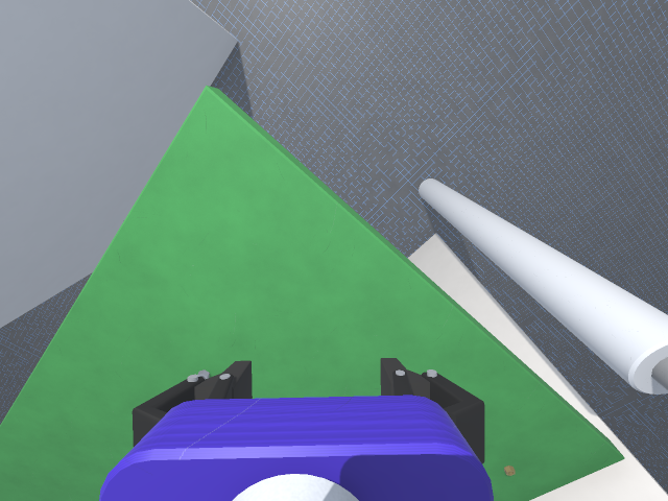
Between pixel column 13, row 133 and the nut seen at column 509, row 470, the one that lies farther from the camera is pixel column 13, row 133.
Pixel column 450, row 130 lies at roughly 108.6 centimeters from the camera.
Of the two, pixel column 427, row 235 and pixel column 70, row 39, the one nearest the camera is pixel column 70, row 39.
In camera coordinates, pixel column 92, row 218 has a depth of 98.4 centimeters.
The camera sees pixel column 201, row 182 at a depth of 25.9 centimeters.
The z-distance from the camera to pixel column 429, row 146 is 111.0 centimeters.
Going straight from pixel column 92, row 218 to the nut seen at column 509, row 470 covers 132.6 centimeters.
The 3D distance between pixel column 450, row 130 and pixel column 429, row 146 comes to 9.2 centimeters.
